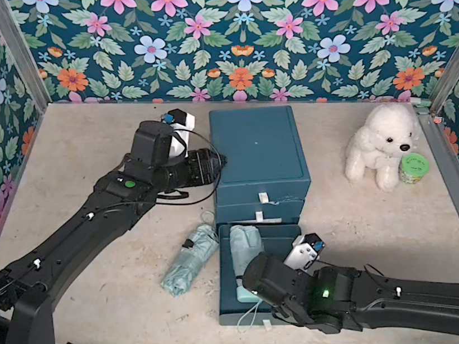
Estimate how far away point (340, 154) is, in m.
1.107
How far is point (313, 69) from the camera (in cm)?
117.3
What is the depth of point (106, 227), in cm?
54.9
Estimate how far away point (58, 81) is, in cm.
120.8
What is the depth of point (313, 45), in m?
1.120
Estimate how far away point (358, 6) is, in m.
1.024
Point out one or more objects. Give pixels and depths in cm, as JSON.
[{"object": "white plush dog toy", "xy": [390, 131], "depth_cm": 92.5}]
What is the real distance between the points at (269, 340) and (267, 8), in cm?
76.3
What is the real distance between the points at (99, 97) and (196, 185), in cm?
64.0
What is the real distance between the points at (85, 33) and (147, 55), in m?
0.171
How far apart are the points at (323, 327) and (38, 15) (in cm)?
95.4
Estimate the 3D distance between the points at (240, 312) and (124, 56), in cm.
72.8
